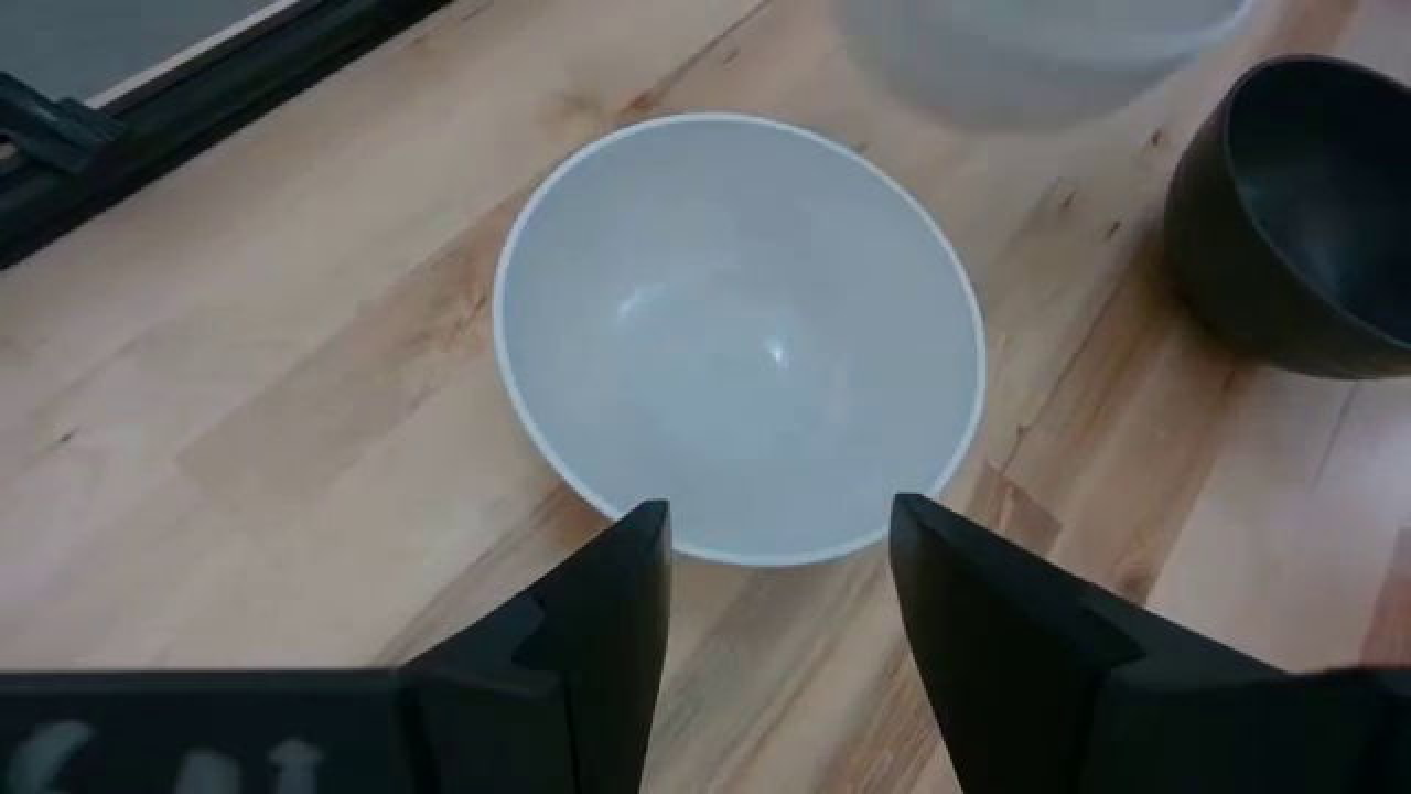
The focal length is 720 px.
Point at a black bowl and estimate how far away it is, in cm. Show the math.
Location: (1290, 186)
Edge pixels: (1287, 58), (1287, 367)
Apparent span = 367 - 58 = 309 px
Actual span ≈ 13.6 cm
Depth = focal length × actual span / apparent span = 720 × 13.6 / 309 = 31.7 cm
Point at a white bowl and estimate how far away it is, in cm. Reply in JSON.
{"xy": [741, 334], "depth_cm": 28.3}
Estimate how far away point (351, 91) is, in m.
0.301
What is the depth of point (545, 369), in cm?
22.5
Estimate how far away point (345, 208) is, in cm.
28.0
